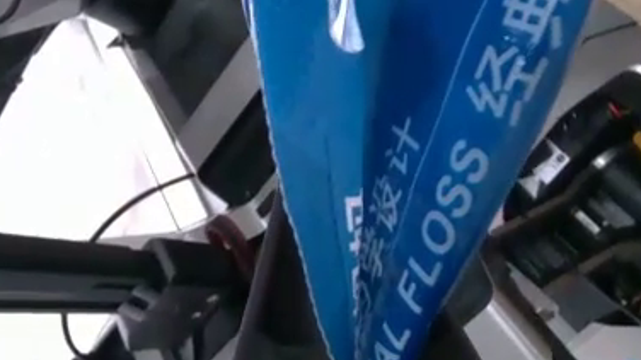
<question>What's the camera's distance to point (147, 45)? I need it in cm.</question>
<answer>60.7 cm</answer>
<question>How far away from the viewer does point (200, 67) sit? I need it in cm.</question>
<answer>56.8 cm</answer>
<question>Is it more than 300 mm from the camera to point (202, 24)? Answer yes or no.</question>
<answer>yes</answer>
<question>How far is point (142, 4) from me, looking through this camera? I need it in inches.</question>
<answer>22.5 in</answer>
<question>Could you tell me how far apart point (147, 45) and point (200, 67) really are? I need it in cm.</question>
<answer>8.4 cm</answer>
